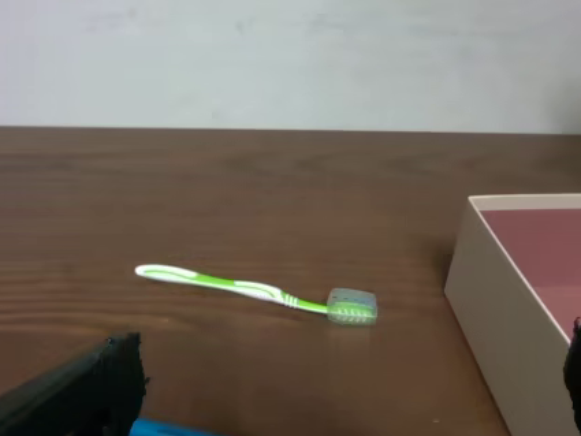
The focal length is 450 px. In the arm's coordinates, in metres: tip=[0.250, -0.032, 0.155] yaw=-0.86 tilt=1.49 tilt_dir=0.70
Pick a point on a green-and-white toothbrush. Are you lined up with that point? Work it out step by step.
Green-and-white toothbrush: pixel (350, 309)
Where the gripper would land if lowered vertically: below the image
Gap right in the image ≈ 0.019 m
Gap up in the image ≈ 0.168 m
Image right, in the arm's axes = (cos(yaw), sin(yaw)) = (cos(-0.86), sin(-0.86)) = (0.652, -0.758)
Image up, in the arm's axes = (-sin(yaw), cos(yaw)) = (0.758, 0.652)
Move = gap right × image right + gap up × image up = 0.019 × (0.652, -0.758) + 0.168 × (0.758, 0.652) = (0.140, 0.095) m
New position = tip + move = (0.250, -0.032) + (0.140, 0.095) = (0.390, 0.063) m
Distance to move = √(0.140² + 0.095²) = 0.169 m
Lined up (within 0.02 m)? 0.169 ≥ 0.02, so no
